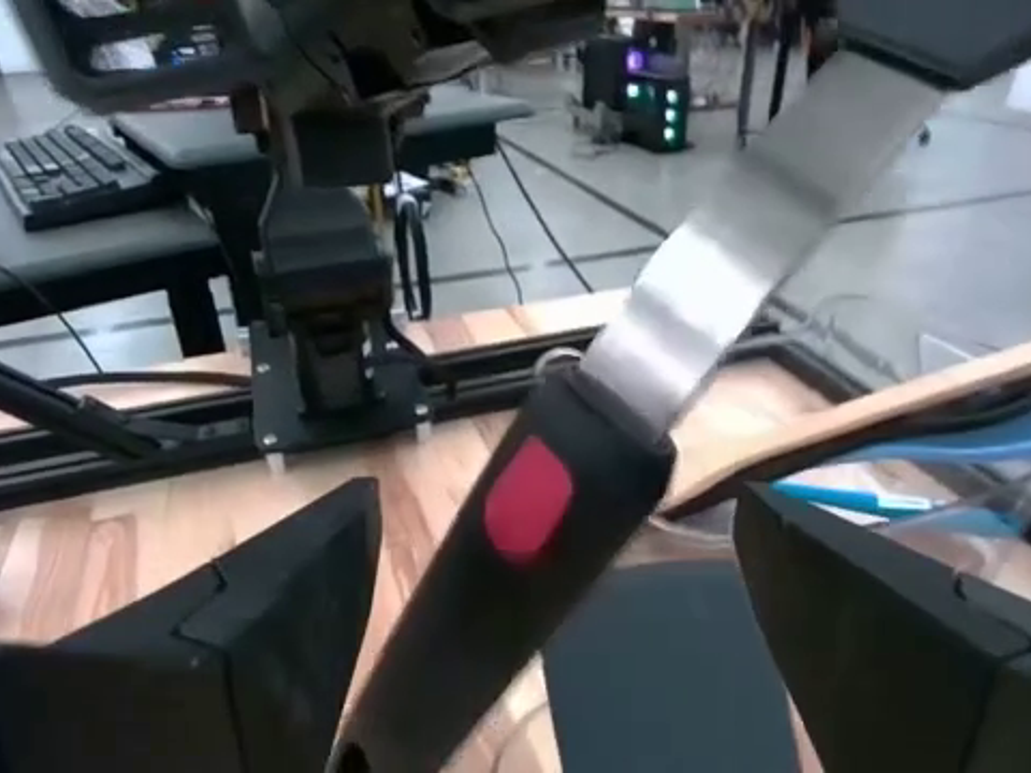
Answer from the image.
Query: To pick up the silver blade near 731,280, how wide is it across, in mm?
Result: 17
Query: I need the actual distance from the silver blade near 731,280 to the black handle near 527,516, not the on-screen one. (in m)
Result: 0.048
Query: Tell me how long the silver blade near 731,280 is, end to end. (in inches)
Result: 2.4
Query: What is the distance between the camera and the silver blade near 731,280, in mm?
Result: 104
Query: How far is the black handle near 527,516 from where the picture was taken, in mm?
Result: 114
